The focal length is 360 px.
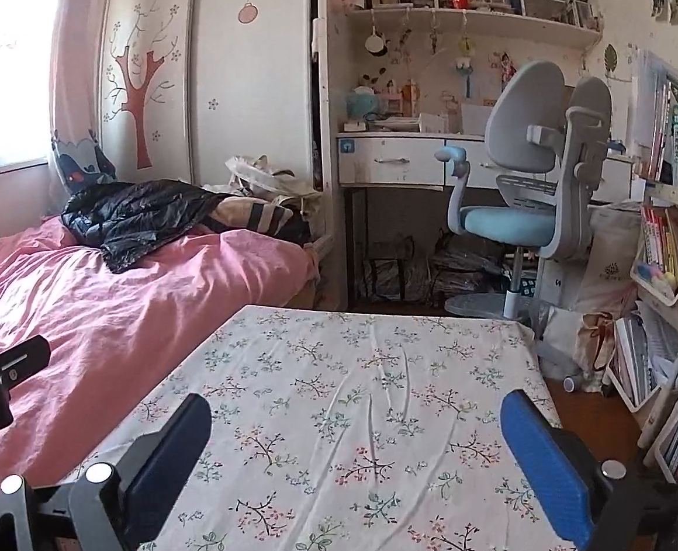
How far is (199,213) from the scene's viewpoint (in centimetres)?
95.1

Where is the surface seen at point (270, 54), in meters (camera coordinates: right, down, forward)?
(-0.286, -0.911, 1.260)

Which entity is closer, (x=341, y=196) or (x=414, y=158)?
(x=414, y=158)

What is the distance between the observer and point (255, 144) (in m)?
1.399

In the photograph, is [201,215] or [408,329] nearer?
[408,329]

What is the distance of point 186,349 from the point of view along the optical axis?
1.709ft

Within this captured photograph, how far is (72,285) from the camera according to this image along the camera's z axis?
0.595 meters

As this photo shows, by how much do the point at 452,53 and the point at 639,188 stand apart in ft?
3.588

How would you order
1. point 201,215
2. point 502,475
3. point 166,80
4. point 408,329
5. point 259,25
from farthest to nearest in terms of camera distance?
point 166,80 > point 259,25 > point 201,215 > point 408,329 > point 502,475

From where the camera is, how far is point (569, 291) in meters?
1.032

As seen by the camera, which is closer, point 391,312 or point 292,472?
point 292,472

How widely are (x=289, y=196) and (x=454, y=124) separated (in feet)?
3.202

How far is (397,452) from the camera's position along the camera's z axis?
0.322m

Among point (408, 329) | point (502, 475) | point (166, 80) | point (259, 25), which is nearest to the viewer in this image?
point (502, 475)

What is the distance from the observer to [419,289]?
5.474 feet

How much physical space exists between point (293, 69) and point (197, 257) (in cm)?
92.1

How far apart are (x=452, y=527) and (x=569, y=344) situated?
0.991 meters

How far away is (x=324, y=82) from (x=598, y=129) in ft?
3.116

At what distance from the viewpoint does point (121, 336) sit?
46.5 cm

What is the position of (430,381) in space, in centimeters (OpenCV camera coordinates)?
(11.6, 13.5, 43.4)

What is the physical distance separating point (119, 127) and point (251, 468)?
1849mm

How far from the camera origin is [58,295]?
0.553 metres

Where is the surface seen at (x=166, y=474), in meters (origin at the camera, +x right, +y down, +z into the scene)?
(-0.045, 0.050, 0.074)
